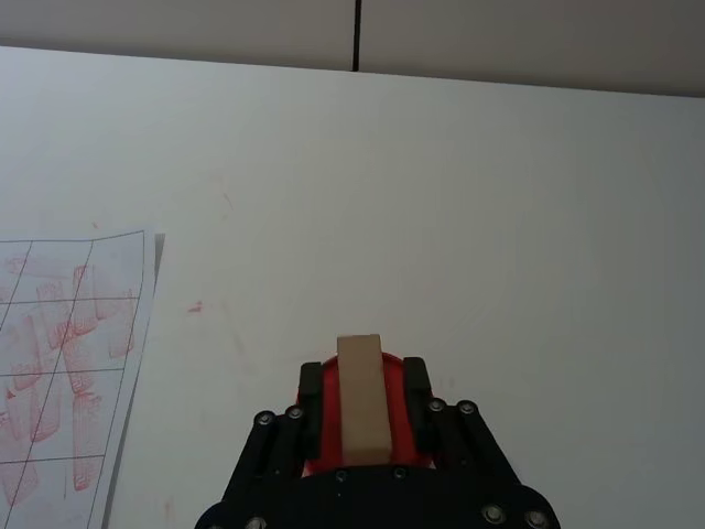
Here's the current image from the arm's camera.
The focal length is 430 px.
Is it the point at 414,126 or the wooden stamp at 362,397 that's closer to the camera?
wooden stamp at 362,397
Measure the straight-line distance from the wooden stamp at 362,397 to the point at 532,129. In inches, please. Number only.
10.1
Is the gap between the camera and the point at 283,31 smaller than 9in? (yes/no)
No
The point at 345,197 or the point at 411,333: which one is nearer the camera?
point at 411,333
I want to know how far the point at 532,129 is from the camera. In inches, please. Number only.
12.5
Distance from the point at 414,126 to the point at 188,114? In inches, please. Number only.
6.3
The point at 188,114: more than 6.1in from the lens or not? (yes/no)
Yes
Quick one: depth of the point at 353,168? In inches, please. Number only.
11.4
